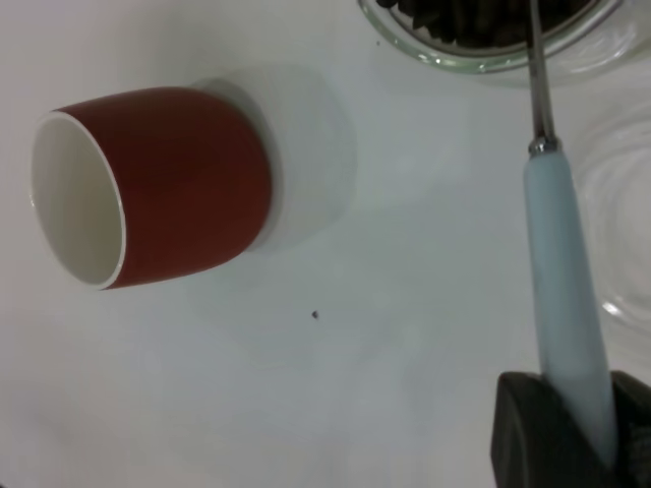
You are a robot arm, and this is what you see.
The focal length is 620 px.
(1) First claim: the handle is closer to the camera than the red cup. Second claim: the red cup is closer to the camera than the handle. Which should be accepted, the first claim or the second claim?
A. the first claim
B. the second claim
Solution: A
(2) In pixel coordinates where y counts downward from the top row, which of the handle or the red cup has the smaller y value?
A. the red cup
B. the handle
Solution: A
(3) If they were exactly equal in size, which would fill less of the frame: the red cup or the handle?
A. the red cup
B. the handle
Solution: A
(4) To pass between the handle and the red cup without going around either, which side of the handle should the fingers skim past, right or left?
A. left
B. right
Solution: A
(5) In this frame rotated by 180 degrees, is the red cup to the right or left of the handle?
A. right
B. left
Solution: A
